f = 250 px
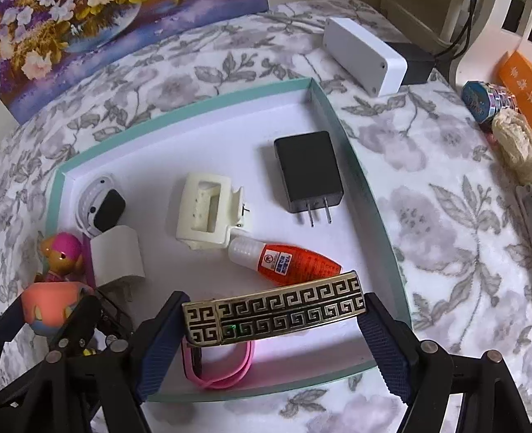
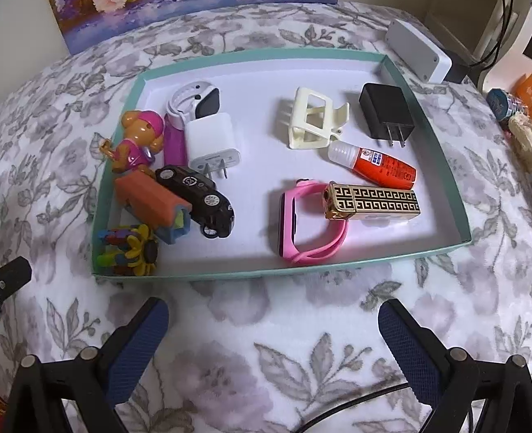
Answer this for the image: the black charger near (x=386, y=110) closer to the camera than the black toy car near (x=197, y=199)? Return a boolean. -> false
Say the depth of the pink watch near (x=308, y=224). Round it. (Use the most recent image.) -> around 19 cm
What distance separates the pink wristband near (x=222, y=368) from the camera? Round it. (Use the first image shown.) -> around 16 cm
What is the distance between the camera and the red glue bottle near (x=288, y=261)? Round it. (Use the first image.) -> around 16 cm
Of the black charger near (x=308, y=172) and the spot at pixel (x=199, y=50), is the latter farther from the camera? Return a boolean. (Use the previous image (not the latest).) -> true
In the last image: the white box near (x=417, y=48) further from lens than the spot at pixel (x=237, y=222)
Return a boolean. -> true
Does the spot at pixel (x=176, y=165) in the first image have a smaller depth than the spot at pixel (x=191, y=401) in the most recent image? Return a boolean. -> false
